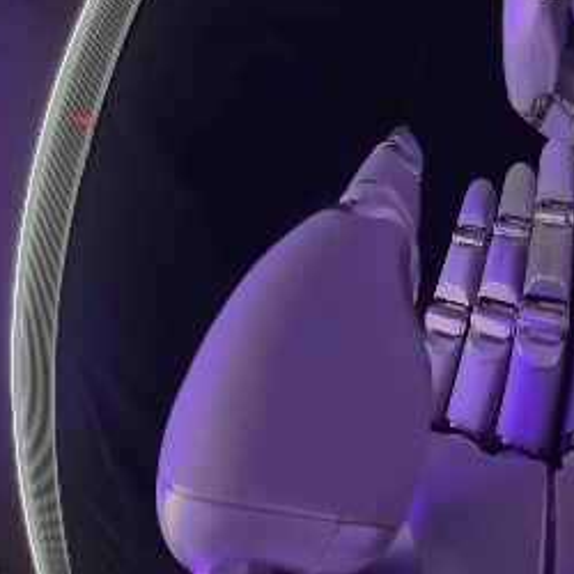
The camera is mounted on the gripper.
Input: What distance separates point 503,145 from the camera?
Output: Approx. 47.6 cm
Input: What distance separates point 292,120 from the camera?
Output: Approx. 69.9 cm
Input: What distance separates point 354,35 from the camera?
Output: Approx. 63.3 cm
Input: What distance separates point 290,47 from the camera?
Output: Approx. 71.6 cm
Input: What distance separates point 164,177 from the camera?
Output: Approx. 90.2 cm
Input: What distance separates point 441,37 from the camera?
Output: Approx. 53.4 cm
